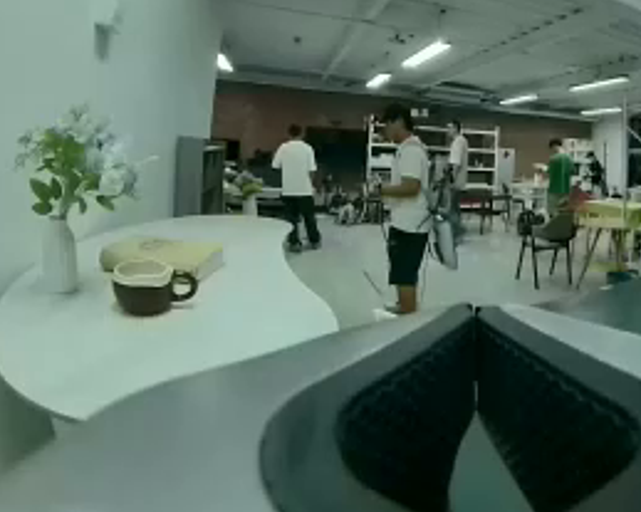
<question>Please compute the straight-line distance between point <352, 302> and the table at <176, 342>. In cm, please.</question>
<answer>around 261.4 cm</answer>
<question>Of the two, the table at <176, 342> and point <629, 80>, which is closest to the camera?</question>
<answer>the table at <176, 342></answer>
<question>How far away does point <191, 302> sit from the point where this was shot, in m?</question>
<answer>around 0.720 m</answer>
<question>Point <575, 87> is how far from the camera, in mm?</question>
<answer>around 3812 mm</answer>
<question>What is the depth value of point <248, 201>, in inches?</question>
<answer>around 110.9 in</answer>
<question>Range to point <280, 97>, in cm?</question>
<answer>around 517.0 cm</answer>
